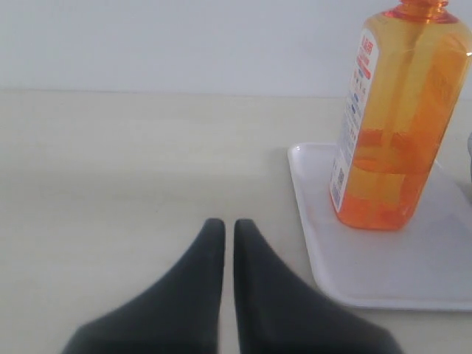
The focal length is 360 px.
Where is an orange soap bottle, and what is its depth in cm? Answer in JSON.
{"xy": [414, 57], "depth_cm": 29.1}
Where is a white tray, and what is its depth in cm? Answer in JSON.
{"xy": [417, 267], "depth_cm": 34.6}
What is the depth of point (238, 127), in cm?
56.5
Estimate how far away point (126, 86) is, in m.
0.64
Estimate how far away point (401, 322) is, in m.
0.30
